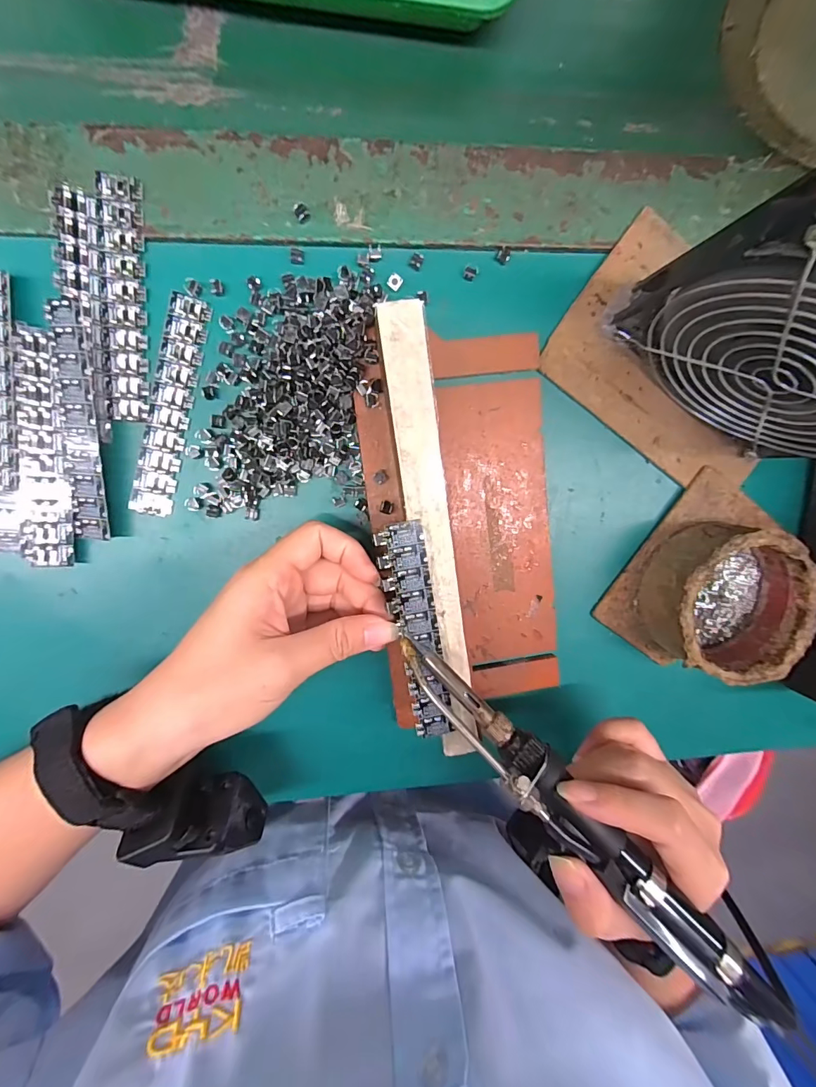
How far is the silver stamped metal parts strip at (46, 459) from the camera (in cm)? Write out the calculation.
Opposite edges: (37, 328), (48, 567)
True size parallel to the image plane ~ 11.6 cm
Size in pixels = sqrt((48 - 37)**2 + (567 - 328)**2) = 239 px
Focal length ~ 440 px
Depth = focal length * true size / size in pixels = 440 * 11.6 / 239 = 21.4 cm
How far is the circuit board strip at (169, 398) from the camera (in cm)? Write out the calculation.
Opposite edges: (196, 282), (149, 516)
True size parallel to the image plane ~ 12.1 cm
Size in pixels = sqrt((196 - 149)**2 + (516 - 282)**2) = 239 px
Depth = focal length * true size / size in pixels = 440 * 12.1 / 239 = 22.3 cm
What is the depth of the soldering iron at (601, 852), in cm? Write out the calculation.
Opposite edges: (415, 685), (784, 991)
True size parallel to the image plane ~ 20.0 cm
Size in pixels = sqrt((784 - 415)**2 + (991 - 685)**2) = 479 px
Depth = focal length * true size / size in pixels = 440 * 20.0 / 479 = 18.4 cm
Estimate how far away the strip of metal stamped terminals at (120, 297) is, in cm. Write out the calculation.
Opposite edges: (118, 177), (131, 422)
True size parallel to the image plane ~ 11.7 cm
Size in pixels = sqrt((131 - 118)**2 + (422 - 177)**2) = 245 px
Depth = focal length * true size / size in pixels = 440 * 11.7 / 245 = 21.0 cm
